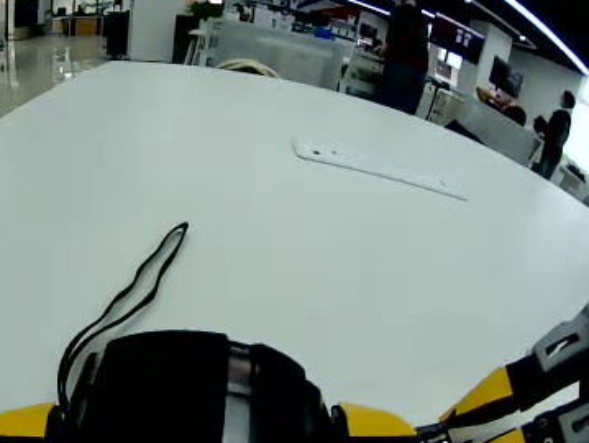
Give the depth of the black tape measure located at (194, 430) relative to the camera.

roughly 65 millimeters

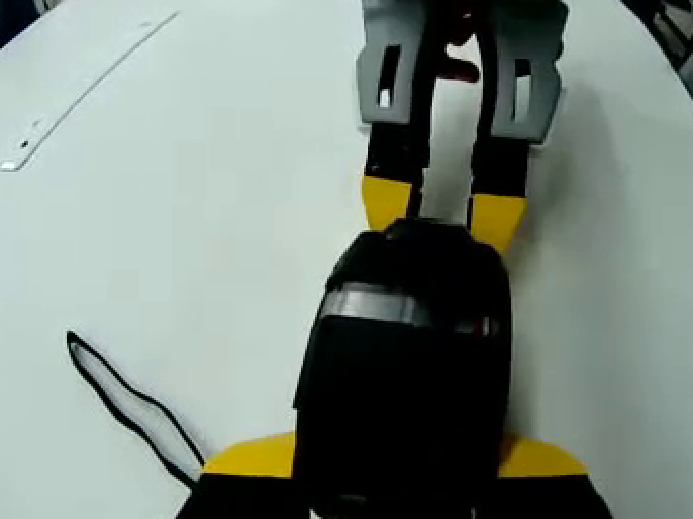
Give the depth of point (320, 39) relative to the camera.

roughly 347 millimeters

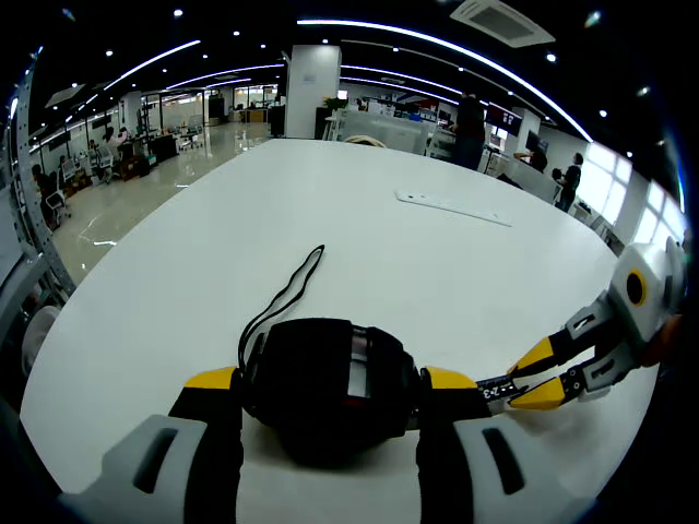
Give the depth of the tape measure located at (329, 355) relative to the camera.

roughly 81 millimeters

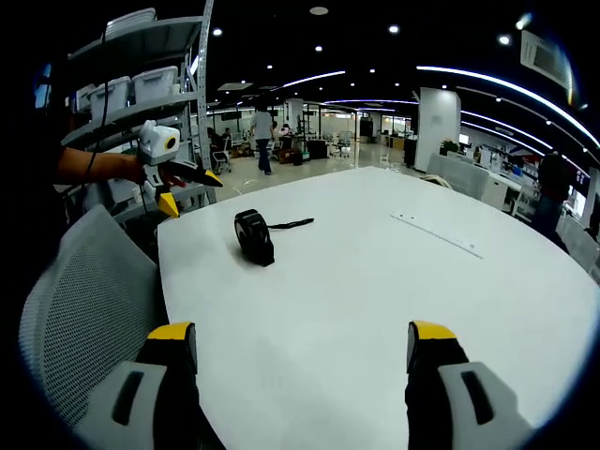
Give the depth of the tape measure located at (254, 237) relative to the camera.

roughly 343 millimeters

